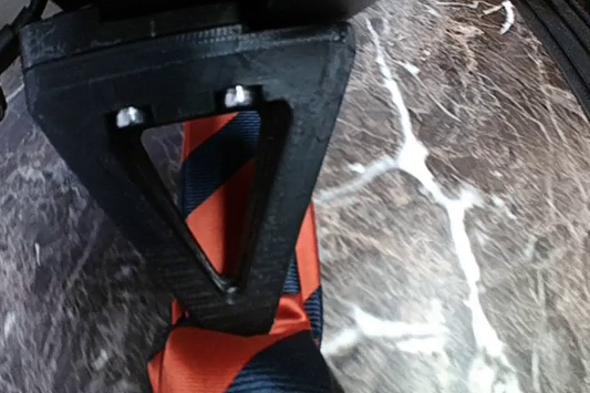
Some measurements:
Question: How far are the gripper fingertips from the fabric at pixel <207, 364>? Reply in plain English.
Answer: About 0.9 inches.

